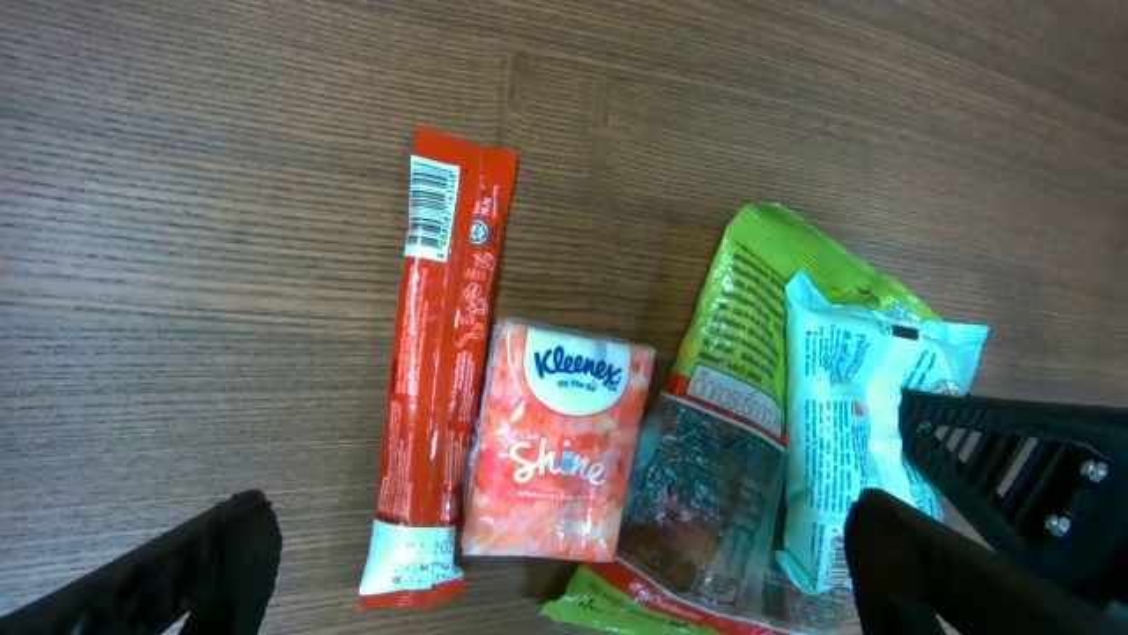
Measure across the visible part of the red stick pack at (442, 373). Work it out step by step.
Actual size ≈ 2.8 cm
Opposite edges: (391, 368), (481, 378)
Size in the image = √((481 − 391)² + (378 − 368)²) = 91 px
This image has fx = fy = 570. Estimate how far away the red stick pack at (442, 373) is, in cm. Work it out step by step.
Depth = focal length × actual size ÷ size in the image = 570 × 2.8 ÷ 91 = 17.5 cm
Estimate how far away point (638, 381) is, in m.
0.19
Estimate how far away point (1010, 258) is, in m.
0.30
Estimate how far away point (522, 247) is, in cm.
20.2
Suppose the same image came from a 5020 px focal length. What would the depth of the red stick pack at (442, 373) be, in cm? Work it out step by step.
Depth = focal length × actual size ÷ size in the image = 5020 × 2.8 ÷ 91 = 154.5 cm
